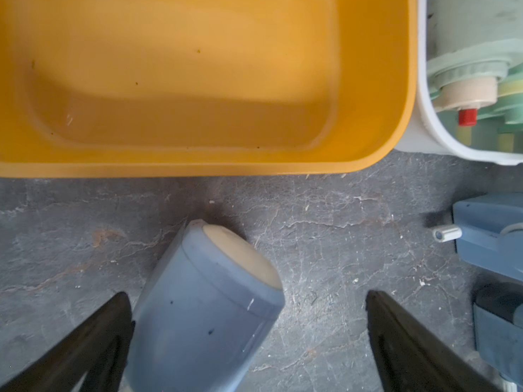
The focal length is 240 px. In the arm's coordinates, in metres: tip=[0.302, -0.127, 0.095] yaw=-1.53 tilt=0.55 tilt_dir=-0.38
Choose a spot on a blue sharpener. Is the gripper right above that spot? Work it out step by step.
Blue sharpener: pixel (197, 316)
Spot straight below the gripper: (245, 307)
Gap right in the picture ≈ -0.019 m
Gap up in the picture ≈ 0.001 m
Picture right, in the arm's axes = (cos(yaw), sin(yaw)) = (cos(-1.53), sin(-1.53)) = (0.041, -0.999)
Picture up, in the arm's axes = (-sin(yaw), cos(yaw)) = (0.999, 0.041)
Move = gap right × picture right + gap up × picture up = -0.019 × (0.041, -0.999) + 0.001 × (0.999, 0.041) = (0.000, 0.019) m
Goal = tip + move = (0.302, -0.127) + (0.000, 0.019) = (0.302, -0.108) m
Distance to move = √(0.000² + 0.019²) = 0.019 m
Lined up (within 0.02 m)? 0.019 < 0.02, so yes
